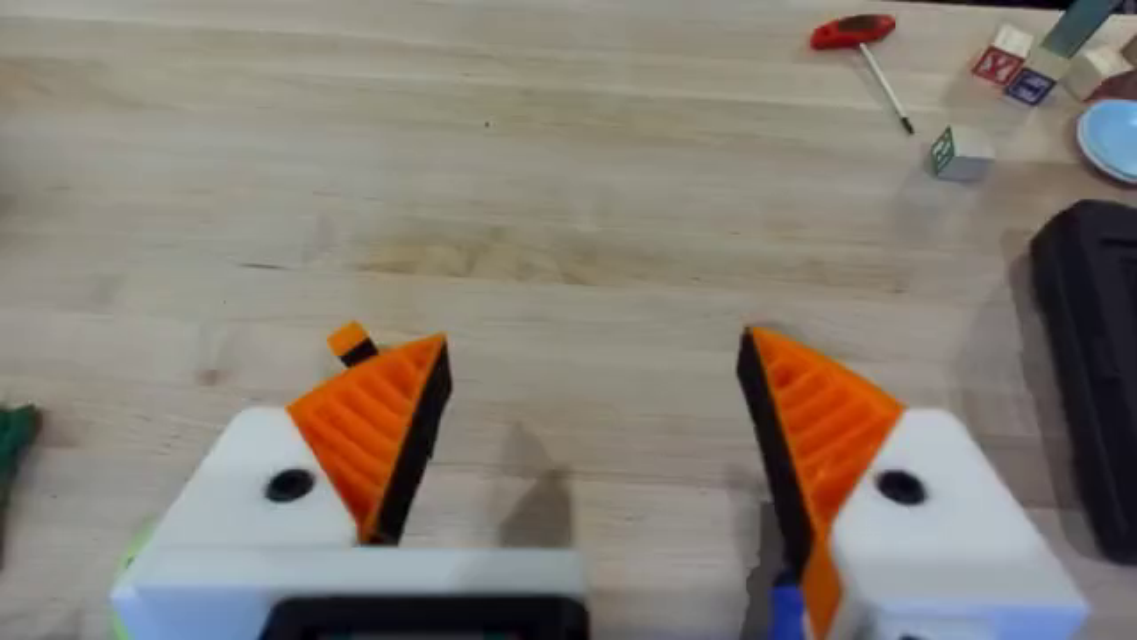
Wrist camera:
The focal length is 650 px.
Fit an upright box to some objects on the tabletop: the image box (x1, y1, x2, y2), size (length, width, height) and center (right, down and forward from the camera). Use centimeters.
1. wooden alphabet block: [929, 124, 995, 181], [3.8, 3.0, 3.1], [30.4, -12.8, 50.2] cm

